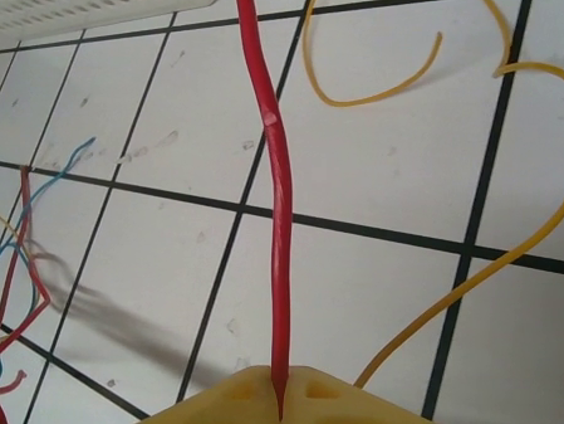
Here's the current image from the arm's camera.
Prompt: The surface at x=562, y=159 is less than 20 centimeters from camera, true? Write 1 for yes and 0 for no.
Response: 1

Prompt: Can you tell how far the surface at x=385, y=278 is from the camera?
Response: I'd say 17.6 centimeters.

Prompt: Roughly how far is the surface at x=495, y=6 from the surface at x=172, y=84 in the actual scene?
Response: 17.0 centimeters or so.

